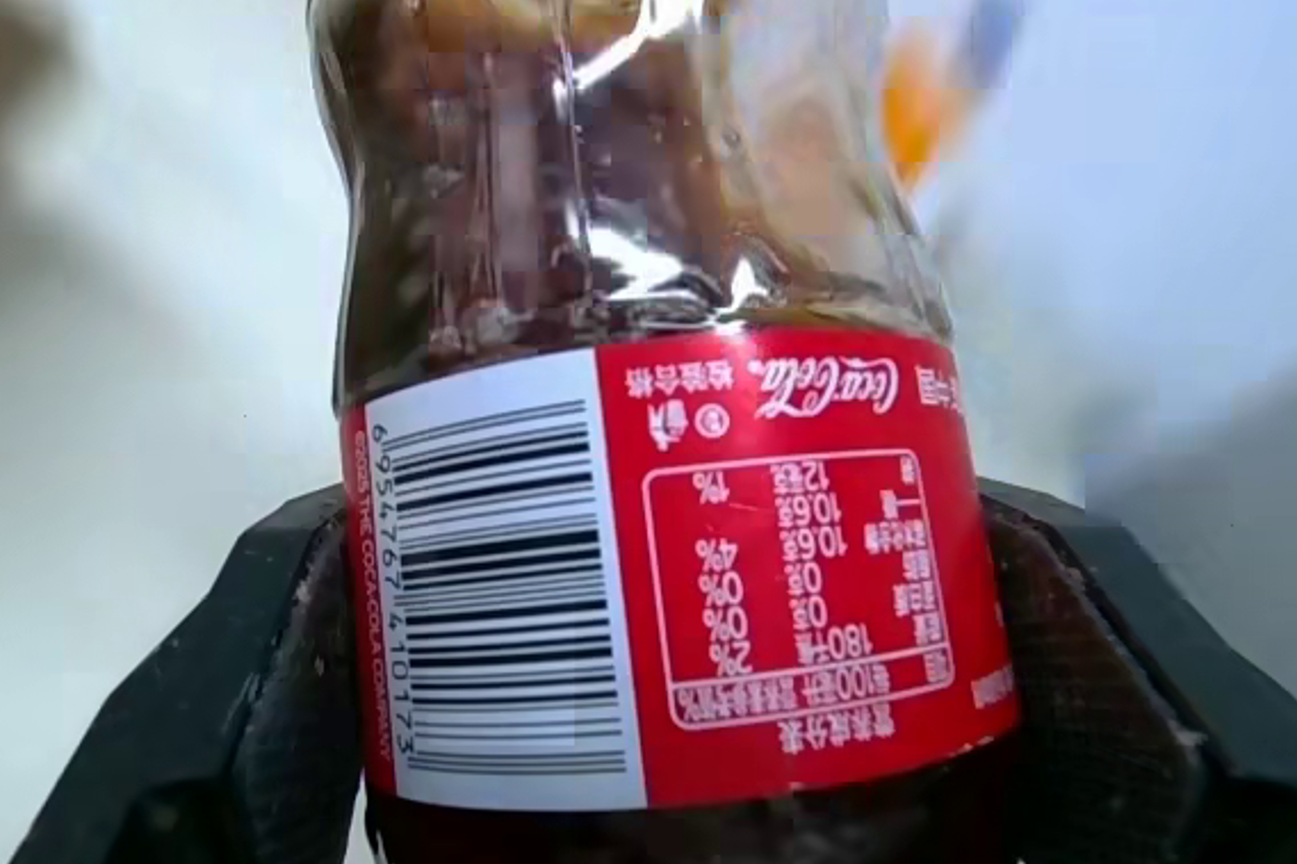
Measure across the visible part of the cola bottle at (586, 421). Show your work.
True span ≈ 5.3 cm
Endpoints: (343, 440), (959, 393)
Apparent span = √((959 - 343)² + (440 - 393)²) = 618 px
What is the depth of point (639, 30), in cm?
7.8
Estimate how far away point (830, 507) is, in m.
0.066
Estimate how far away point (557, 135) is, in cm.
7.5
